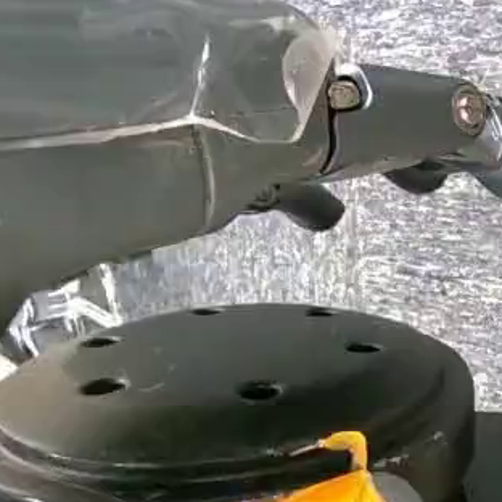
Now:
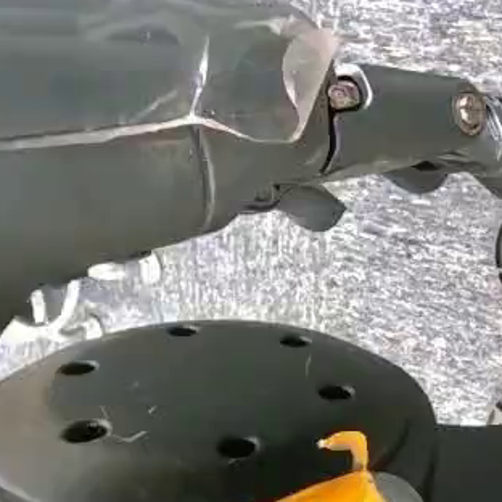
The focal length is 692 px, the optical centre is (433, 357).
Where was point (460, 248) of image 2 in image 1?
[495, 280]
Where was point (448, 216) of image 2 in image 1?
[479, 249]
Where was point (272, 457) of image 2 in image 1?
[295, 400]
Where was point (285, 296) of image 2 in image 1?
hidden
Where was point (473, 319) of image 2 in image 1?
out of view
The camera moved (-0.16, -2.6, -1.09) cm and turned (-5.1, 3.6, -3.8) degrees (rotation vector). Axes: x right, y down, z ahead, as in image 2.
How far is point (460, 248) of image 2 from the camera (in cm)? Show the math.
Same point in image 1: (495, 280)
Lens distortion: small
With the camera's turn undone = (495, 280) rotated by (5.1, -3.6, 3.8) degrees = (459, 220)
Disparity in y = 220 - 248 = -28 px
Pixels from centre = 220 - 357 = -137 px
Depth = (focal length * move down - pixels from centre * move ahead) / disparity = (692 * (-2.6) - (-137) * (-1.09)) / (-28) = (-1799.2 - 149.33) / (-28) = -1948.53 / (-28) = 69.6 cm
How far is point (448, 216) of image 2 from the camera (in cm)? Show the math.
Same point in image 1: (479, 249)
Lens distortion: small
With the camera's turn undone = (479, 249) rotated by (5.1, -3.6, 3.8) degrees = (445, 187)
Disparity in y = 187 - 216 = -29 px
Pixels from centre = 187 - 357 = -170 px
Depth = (focal length * move down - pixels from centre * move ahead) / disparity = (692 * (-2.6) - (-170) * (-1.09)) / (-29) = (-1799.2 - 185.3) / (-29) = -1984.5 / (-29) = 68.4 cm
